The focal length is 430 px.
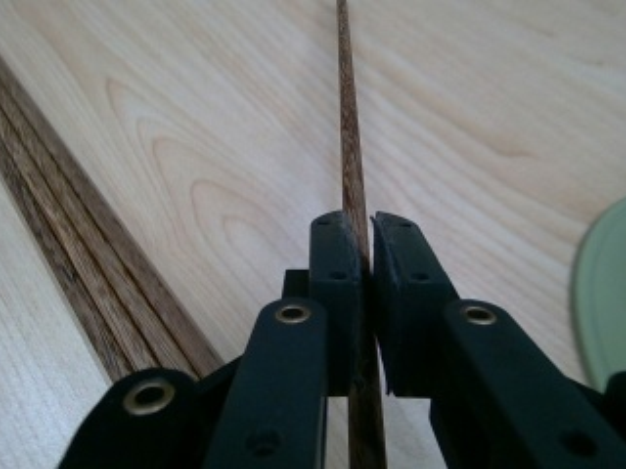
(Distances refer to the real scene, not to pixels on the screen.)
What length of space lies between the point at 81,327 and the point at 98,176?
0.063 metres

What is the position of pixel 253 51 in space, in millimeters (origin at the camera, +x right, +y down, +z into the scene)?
(-31, -94, 219)

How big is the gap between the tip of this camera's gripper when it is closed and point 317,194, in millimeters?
65

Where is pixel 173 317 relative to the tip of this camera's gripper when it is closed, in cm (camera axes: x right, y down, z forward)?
(-5.8, 2.1, 2.8)

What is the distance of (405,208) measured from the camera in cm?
17.1

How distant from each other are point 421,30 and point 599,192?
5.12 inches

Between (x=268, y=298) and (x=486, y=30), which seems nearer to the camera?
(x=268, y=298)

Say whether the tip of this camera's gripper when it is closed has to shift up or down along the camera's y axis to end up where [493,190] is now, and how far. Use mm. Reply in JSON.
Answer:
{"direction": "up", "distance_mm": 25}

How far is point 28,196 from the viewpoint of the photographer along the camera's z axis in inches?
6.36

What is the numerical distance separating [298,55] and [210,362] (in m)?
0.160

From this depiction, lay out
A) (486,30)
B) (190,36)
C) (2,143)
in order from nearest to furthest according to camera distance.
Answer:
(2,143), (190,36), (486,30)

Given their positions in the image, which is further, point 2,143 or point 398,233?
point 2,143

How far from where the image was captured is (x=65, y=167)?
0.170 m

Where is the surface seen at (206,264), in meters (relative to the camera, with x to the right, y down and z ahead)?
(-0.038, 0.011, 0.153)

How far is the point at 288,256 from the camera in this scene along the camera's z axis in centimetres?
15.6

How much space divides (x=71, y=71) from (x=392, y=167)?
15.7 cm

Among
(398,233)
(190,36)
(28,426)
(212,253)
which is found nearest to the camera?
(398,233)

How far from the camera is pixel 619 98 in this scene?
0.218m

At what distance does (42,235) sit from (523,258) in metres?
0.178

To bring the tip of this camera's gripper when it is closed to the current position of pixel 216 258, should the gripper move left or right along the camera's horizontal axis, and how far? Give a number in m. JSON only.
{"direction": "left", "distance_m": 0.047}

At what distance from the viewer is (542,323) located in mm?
148

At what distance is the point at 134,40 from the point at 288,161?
0.112m

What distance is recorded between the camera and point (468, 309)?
73 millimetres

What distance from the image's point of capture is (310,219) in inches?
6.52

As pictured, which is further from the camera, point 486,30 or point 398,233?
point 486,30

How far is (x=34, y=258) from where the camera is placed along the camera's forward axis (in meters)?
0.150

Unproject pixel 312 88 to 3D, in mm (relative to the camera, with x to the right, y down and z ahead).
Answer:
(0, -71, 206)
